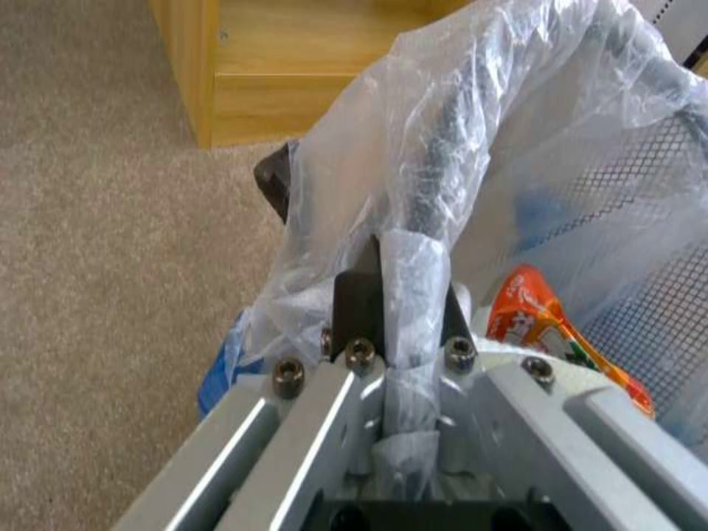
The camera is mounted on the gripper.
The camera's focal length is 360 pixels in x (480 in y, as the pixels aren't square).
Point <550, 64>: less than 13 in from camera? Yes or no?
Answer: Yes
